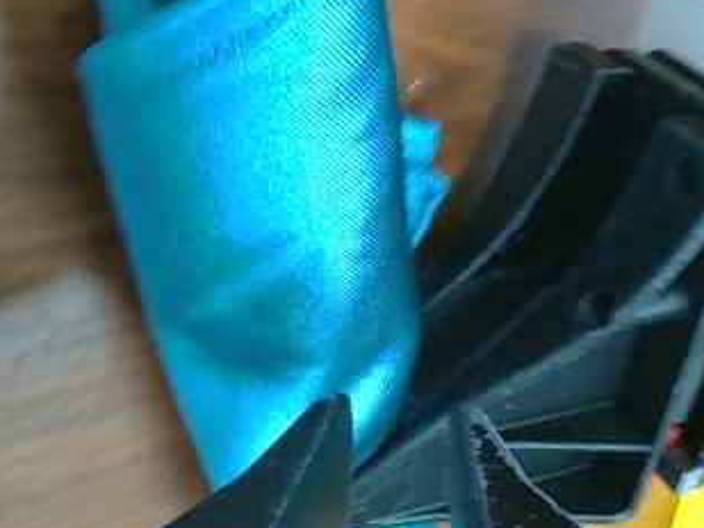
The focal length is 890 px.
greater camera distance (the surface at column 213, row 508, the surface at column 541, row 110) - the surface at column 541, row 110
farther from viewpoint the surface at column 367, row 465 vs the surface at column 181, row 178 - the surface at column 367, row 465
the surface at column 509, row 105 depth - 0.23 m
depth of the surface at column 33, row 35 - 0.14 m
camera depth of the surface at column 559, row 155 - 0.20 m
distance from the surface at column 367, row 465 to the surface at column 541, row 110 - 0.09 m
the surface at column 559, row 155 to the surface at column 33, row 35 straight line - 0.12 m
